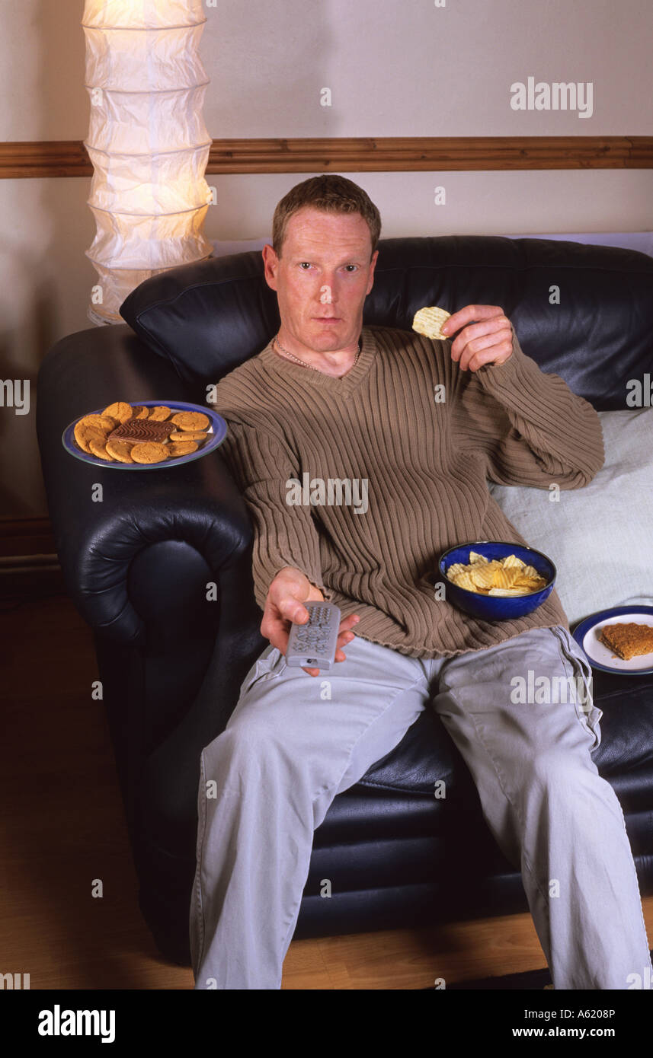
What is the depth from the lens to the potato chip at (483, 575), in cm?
163.1
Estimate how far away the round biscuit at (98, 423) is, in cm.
163.4
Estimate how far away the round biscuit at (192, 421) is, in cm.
168.8
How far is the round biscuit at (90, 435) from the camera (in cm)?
160.3
